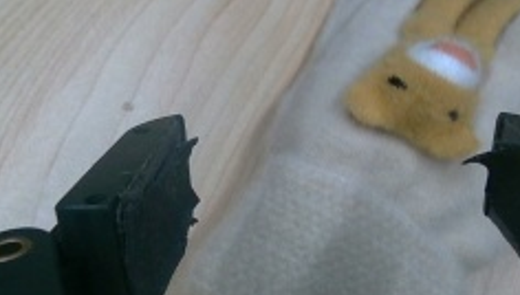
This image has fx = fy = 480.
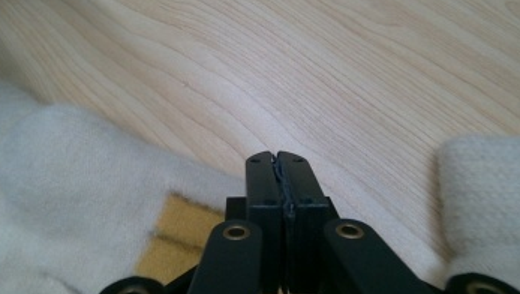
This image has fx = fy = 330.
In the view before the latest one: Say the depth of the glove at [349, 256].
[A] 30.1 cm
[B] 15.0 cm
B
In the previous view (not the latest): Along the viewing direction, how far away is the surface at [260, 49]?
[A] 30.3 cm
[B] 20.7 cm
B
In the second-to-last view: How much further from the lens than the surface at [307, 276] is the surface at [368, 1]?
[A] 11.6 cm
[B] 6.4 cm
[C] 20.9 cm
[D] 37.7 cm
B
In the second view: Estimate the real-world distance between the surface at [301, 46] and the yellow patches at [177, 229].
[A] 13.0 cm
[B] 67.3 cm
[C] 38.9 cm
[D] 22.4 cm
A
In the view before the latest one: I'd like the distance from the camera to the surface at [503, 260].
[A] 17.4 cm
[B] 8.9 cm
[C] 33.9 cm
A
